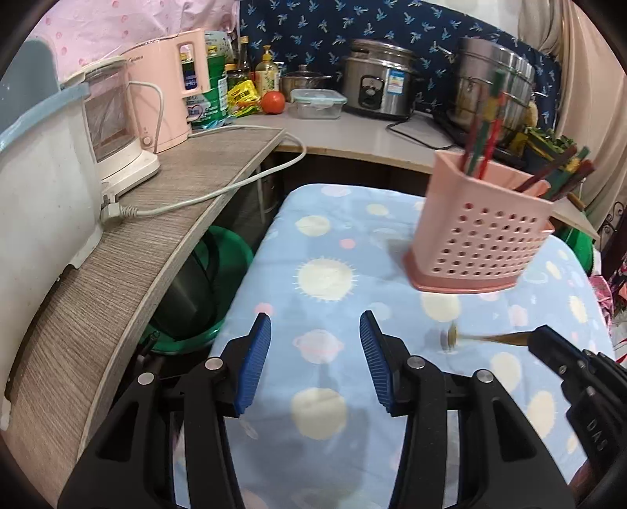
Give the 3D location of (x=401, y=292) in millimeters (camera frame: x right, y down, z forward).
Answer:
(98, 43, 257)

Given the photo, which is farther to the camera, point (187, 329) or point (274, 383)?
point (187, 329)

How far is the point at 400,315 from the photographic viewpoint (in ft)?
0.775

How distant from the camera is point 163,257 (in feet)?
0.632

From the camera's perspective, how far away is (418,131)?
1.979 feet

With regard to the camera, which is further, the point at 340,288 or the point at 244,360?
the point at 340,288

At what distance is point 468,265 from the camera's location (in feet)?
0.753

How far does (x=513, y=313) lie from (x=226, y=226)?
632 millimetres

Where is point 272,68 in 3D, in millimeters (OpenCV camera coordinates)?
(-146, -656, 656)

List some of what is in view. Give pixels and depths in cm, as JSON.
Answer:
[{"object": "blurred brass-coloured spoon", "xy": [482, 337], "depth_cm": 21.0}]

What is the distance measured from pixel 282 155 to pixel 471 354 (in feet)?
1.658

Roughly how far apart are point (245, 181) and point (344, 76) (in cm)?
59.8

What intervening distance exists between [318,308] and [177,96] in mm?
473

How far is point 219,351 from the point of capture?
20.5cm

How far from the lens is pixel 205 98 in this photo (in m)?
0.458

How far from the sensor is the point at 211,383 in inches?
2.60

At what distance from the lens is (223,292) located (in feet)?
1.754

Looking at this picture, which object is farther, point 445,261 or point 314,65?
point 314,65
